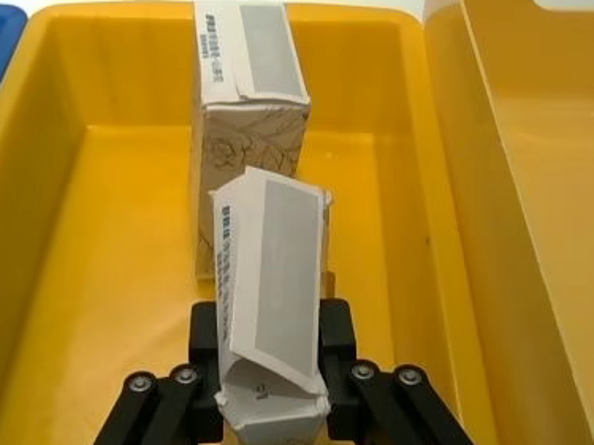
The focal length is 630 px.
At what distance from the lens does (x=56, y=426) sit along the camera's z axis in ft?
0.760

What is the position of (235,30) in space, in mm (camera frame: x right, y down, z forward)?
(-22, -68, 223)

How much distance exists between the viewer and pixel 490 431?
0.586 ft

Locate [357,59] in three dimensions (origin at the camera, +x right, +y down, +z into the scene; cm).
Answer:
(2.8, -7.8, 30.9)

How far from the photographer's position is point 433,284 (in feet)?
0.703

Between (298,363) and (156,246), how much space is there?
16.8cm

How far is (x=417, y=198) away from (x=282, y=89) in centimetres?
7.0

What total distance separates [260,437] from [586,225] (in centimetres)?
23.4

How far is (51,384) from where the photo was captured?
0.243 m

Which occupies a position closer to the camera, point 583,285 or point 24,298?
point 24,298

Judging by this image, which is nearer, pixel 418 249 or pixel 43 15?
pixel 418 249

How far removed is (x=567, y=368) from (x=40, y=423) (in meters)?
0.192

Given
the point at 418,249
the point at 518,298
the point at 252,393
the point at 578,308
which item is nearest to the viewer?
the point at 252,393

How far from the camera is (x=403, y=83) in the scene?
0.279 metres

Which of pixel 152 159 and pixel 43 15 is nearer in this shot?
pixel 43 15

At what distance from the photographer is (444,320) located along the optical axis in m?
0.201

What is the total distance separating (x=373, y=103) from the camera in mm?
328

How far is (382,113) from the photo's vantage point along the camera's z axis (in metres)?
0.326

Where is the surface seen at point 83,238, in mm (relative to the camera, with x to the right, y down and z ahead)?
(-103, 8, 292)

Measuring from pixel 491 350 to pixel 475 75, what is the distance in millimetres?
84

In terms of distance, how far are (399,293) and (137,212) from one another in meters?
0.133

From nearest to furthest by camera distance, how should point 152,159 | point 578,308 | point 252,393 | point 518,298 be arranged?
point 252,393
point 518,298
point 578,308
point 152,159

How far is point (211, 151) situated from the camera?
21.3cm
